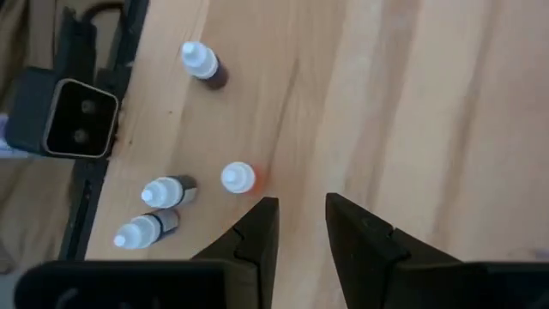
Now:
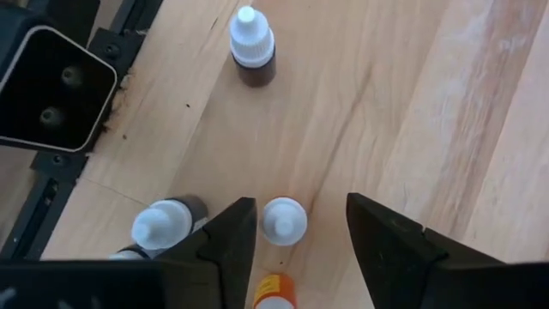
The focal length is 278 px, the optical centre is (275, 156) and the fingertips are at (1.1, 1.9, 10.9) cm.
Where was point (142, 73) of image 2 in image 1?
[134, 95]
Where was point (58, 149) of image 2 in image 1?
[88, 157]
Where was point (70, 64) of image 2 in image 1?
[86, 99]
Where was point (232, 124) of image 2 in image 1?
[204, 118]
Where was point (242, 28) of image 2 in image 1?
[189, 57]
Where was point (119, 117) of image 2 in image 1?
[124, 129]
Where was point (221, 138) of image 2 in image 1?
[198, 130]
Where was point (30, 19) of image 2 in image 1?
[57, 77]
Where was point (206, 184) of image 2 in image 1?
[193, 163]
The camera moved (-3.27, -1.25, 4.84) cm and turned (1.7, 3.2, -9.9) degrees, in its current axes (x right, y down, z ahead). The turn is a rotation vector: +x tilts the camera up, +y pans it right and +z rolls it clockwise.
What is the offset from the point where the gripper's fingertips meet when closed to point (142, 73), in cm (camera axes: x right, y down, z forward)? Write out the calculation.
In image 1: (134, 95)
Lens distortion: small, but the shift is too small to rely on once the turn is undone
Estimated depth ≈ 13.9 cm
Right of the camera = (x - centre x) × depth / focal length = (142 - 275) × 13.9 / 278 = -6.7 cm
Down from the camera = (y - centre y) × depth / focal length = (73 - 156) × 13.9 / 278 = -4.2 cm
From the fingertips = (right, down, depth) - fingertips = (-6.7, -4.2, 13.9) - (1.1, 1.9, 10.9) = (-7.8, -6.1, 3.0) cm
Would closing now pinch that exact spot? no
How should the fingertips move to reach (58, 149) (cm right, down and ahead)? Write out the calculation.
In image 1: (88, 157)
Lens distortion: small, but the shift is too small to rely on once the turn is undone
Estimated depth ≈ 11.5 cm
Right of the camera = (x - centre x) × depth / focal length = (58 - 275) × 11.5 / 278 = -9.0 cm
Down from the camera = (y - centre y) × depth / focal length = (149 - 156) × 11.5 / 278 = -0.3 cm
From the fingertips = (right, down, depth) - fingertips = (-9.0, -0.3, 11.5) - (1.1, 1.9, 10.9) = (-10.1, -2.2, 0.6) cm
Would closing now pinch that exact spot? no
